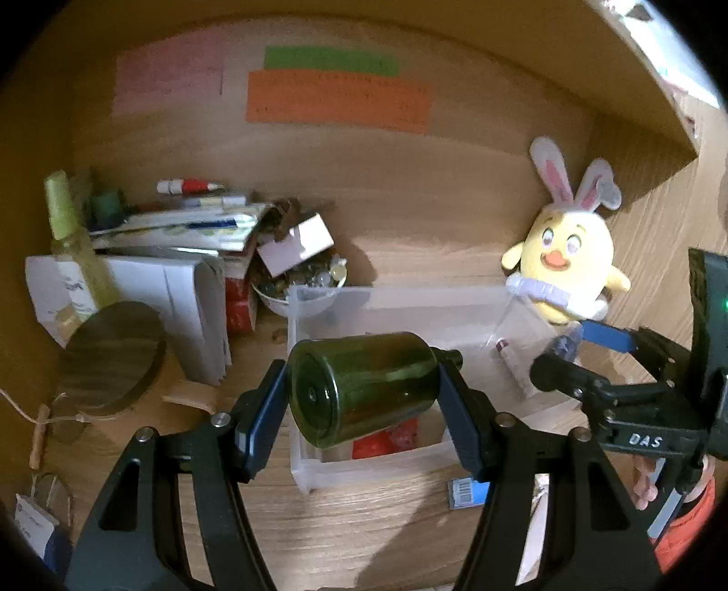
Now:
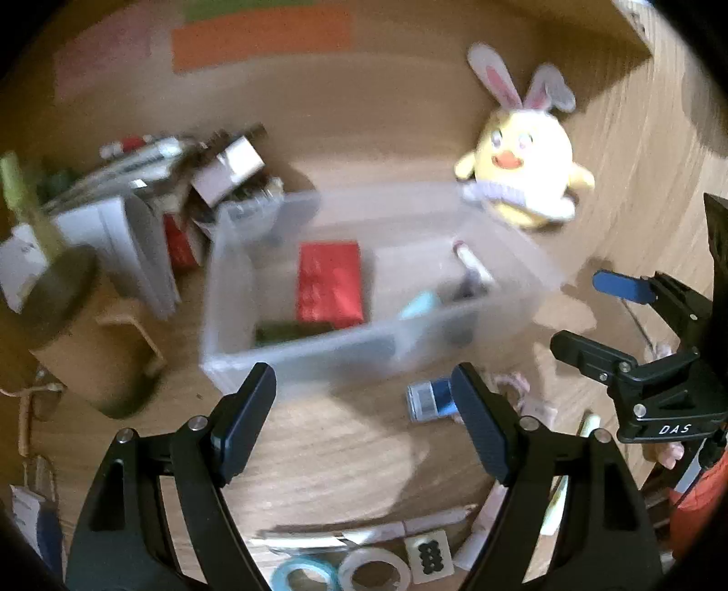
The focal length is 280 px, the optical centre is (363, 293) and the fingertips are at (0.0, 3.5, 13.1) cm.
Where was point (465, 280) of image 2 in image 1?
[507, 381]
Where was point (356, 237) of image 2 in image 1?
[412, 329]
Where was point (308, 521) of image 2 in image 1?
[351, 585]
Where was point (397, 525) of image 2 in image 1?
[430, 589]
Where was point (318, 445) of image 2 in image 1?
[367, 523]
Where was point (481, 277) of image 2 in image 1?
[521, 377]
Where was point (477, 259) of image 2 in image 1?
[519, 360]
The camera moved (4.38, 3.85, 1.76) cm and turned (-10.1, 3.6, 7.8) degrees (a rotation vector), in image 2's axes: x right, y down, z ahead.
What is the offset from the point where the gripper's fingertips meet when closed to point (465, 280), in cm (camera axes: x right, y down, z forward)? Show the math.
Same point in image 1: (507, 381)
Lens distortion: too large to triangulate
Depth ≈ 25.5 cm
Right of the camera ≈ 9.8 cm
Down from the camera ≈ -1.3 cm
Offset = (right, down, depth) - fingertips = (9.8, -1.3, 25.5) - (0.0, 3.5, 13.1) = (9.8, -4.8, 12.4) cm
Between the fingers? no
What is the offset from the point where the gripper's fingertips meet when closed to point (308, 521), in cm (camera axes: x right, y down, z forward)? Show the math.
Same point in image 1: (351, 585)
Lens distortion: too large to triangulate
Depth ≈ 12.7 cm
Right of the camera ≈ -3.4 cm
Down from the camera ≈ 14.0 cm
Offset = (right, down, depth) - fingertips = (-3.4, 14.0, 12.7) - (0.0, 3.5, 13.1) = (-3.4, 10.5, -0.4) cm
Between the fingers? no
